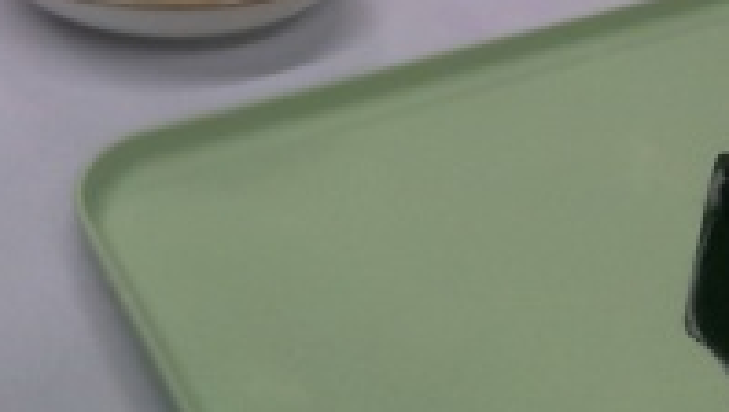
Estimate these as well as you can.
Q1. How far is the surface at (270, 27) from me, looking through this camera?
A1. 36 cm

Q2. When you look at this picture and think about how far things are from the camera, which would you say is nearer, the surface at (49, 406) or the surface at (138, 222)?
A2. The surface at (49, 406)

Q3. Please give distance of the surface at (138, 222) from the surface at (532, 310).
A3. 12 cm

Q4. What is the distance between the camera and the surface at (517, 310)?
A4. 25 cm

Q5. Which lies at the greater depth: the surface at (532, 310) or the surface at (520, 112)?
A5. The surface at (520, 112)

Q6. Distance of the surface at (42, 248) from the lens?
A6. 24 cm

